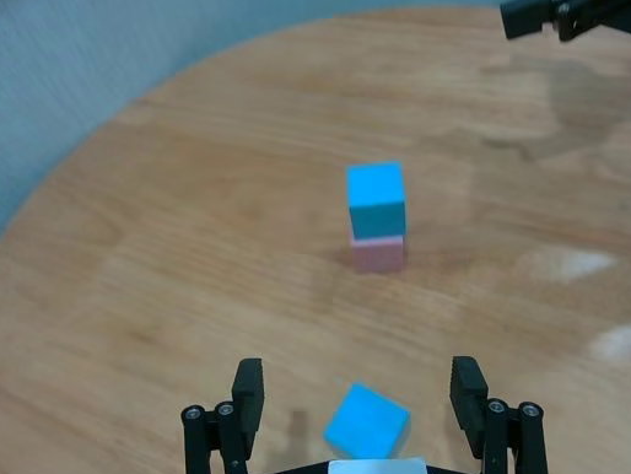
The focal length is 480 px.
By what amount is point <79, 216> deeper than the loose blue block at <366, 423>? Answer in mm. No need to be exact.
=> 160 millimeters.
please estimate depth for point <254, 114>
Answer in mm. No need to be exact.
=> 412 millimeters.
